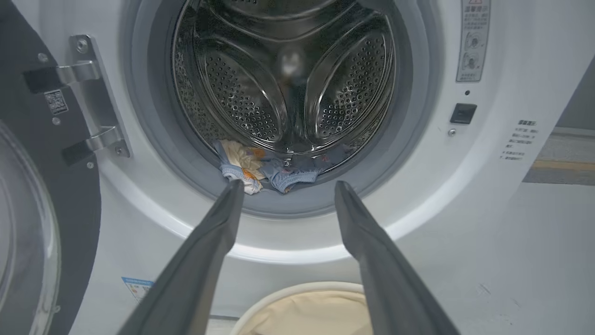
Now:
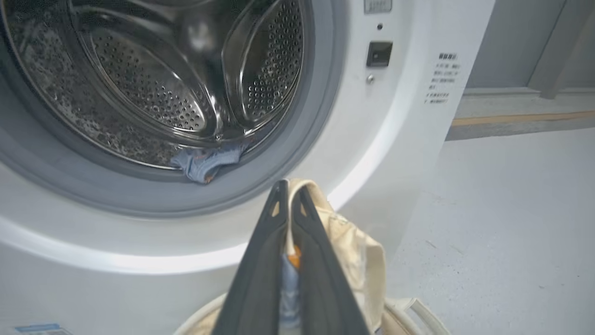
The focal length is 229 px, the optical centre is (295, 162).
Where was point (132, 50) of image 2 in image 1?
[234, 70]
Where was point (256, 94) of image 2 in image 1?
[329, 116]
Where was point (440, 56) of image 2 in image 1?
[520, 122]
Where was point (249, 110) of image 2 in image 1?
[320, 129]
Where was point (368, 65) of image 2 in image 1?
[451, 121]
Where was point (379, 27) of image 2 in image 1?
[466, 93]
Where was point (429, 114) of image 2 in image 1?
[503, 168]
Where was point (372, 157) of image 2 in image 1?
[440, 198]
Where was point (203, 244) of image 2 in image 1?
[278, 243]
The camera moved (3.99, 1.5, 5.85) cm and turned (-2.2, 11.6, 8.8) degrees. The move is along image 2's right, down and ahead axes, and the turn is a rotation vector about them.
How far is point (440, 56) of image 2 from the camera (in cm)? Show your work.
In image 1: (520, 122)
Lens distortion: too large to triangulate
Depth ≈ 20.5 cm
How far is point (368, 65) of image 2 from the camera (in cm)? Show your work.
In image 1: (451, 121)
Lens distortion: small
With the camera's turn undone = (451, 121) rotated by (2.2, -11.6, -8.8) degrees = (384, 99)
Parallax in y = 99 - 65 = 34 px
Pixels from centre = 99 - 162 = -63 px
Depth = (focal length * move down - pixels from centre * move ahead) / parallax = (229 * 1.5 - (-63) * 5.85) / 34 = (343.5 - (-368.55)) / 34 = 712.05 / 34 = 20.9 cm
